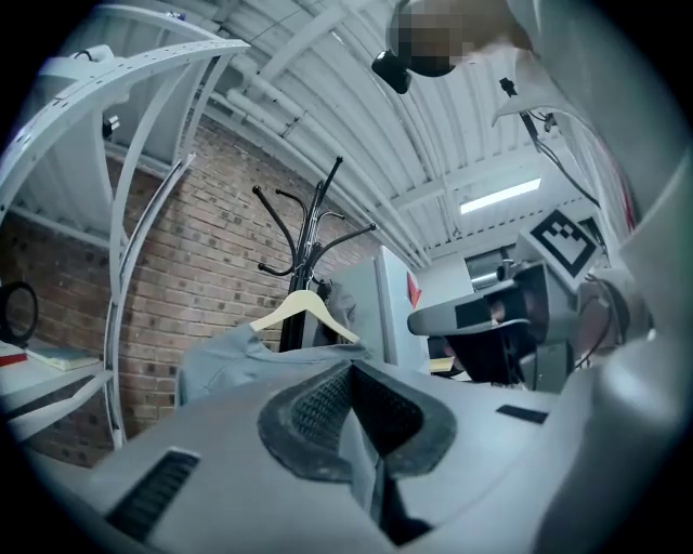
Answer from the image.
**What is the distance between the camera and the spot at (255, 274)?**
About 81.5 cm from the camera.

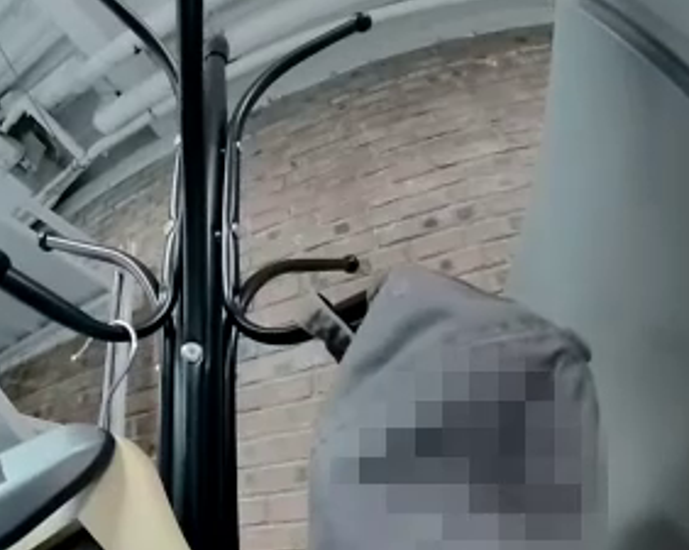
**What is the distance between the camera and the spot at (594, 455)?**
About 11.5 cm from the camera.

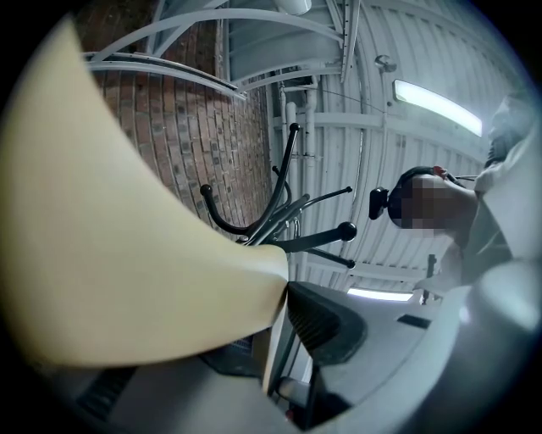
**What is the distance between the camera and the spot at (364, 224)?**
About 151.9 cm from the camera.

